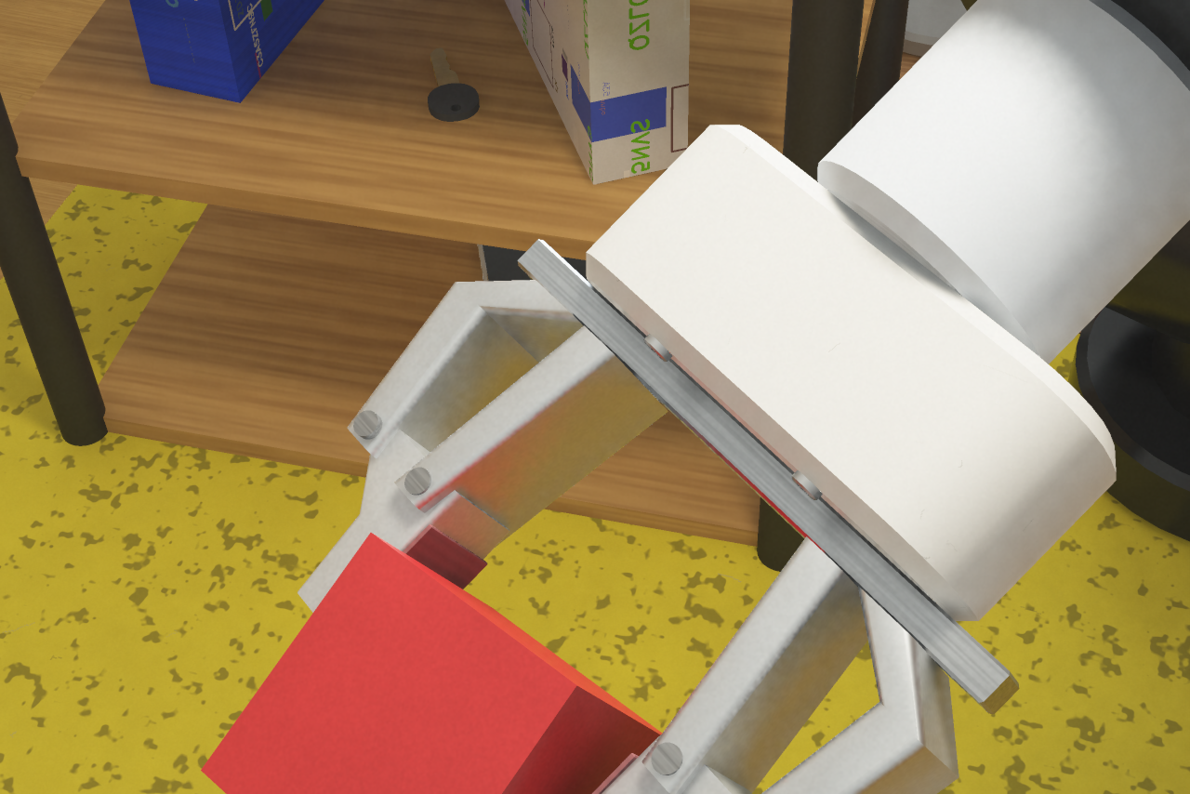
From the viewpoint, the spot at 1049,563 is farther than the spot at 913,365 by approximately 45.3 cm.
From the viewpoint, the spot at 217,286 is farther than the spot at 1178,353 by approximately 11.5 cm.
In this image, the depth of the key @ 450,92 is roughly 66.8 cm.
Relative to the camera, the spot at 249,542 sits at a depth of 72.0 cm.
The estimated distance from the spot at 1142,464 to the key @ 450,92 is 30.6 cm.
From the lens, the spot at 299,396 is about 76.2 cm away.
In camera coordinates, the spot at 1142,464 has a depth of 69.5 cm.
